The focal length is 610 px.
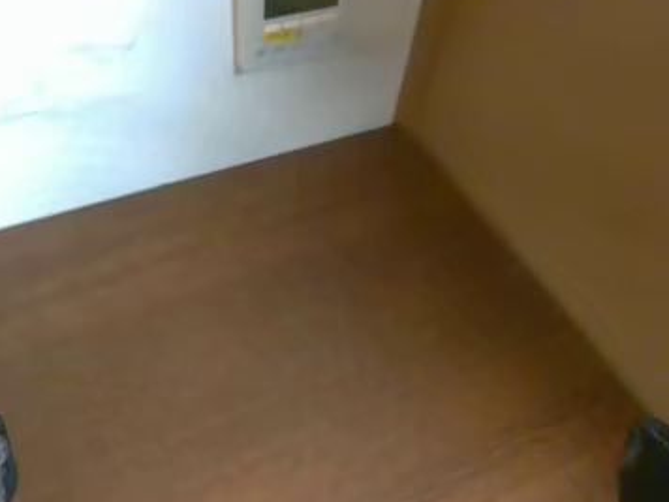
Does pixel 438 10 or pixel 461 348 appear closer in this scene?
pixel 461 348

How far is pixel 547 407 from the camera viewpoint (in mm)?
571

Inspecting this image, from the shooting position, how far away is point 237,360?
562 mm

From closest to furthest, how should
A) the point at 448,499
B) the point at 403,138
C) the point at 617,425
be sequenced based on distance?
the point at 448,499
the point at 617,425
the point at 403,138

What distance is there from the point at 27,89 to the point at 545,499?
1.858 feet

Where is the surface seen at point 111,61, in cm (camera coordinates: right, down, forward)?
(-20.4, -17.4, 54.3)

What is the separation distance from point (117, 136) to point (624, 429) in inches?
22.04

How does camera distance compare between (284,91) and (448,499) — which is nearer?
(448,499)

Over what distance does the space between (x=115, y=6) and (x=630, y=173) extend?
0.46m

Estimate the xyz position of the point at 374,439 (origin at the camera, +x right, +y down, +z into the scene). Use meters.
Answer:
(0.034, 0.161, 0.532)

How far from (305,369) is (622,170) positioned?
1.085 feet

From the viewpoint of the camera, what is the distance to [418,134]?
0.78 meters

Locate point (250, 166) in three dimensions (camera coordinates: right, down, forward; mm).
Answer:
(-100, -101, 722)

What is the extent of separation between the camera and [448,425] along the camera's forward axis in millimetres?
547

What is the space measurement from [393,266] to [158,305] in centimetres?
24.4

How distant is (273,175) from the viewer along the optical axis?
0.72 meters

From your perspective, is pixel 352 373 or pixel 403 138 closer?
pixel 352 373

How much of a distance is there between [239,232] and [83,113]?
197 millimetres

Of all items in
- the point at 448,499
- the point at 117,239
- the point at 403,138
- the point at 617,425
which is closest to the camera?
the point at 448,499

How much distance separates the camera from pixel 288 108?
0.69m

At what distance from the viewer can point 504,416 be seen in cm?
55.9

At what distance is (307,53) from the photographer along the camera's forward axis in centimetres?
63.2

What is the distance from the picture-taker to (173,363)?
21.78 inches
